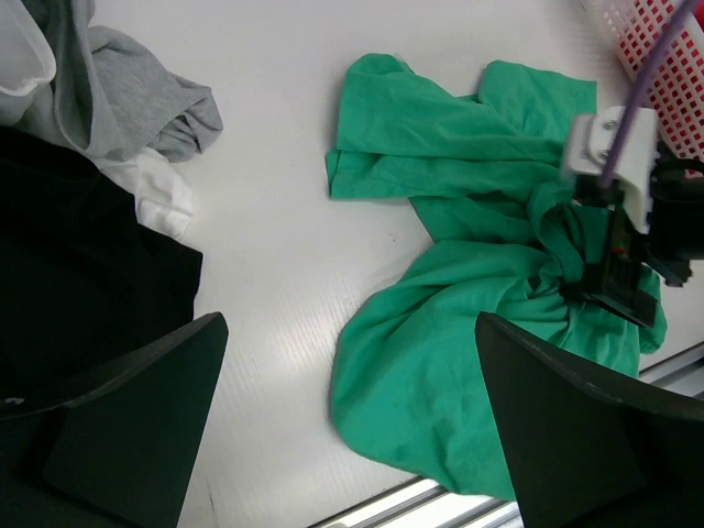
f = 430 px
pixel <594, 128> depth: 10.0 in
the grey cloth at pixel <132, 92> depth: 13.2 in
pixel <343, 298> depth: 15.2 in
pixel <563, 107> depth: 18.9 in
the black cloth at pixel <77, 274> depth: 11.9 in
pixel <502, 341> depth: 4.9 in
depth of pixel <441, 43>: 18.4 in
